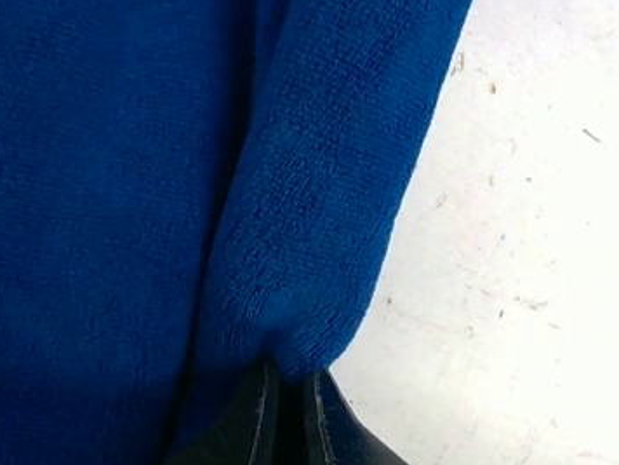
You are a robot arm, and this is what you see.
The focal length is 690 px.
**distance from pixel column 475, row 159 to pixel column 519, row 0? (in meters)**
That's roughly 0.047 m.

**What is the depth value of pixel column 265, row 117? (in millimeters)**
142 mm or so.

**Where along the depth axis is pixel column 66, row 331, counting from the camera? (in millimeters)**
Somewhere near 133 mm.

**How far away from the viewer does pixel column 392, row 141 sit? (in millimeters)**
Approximately 148 mm.

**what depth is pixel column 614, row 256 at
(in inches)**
Somewhere near 9.6 in.

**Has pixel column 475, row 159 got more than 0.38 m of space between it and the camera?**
No.

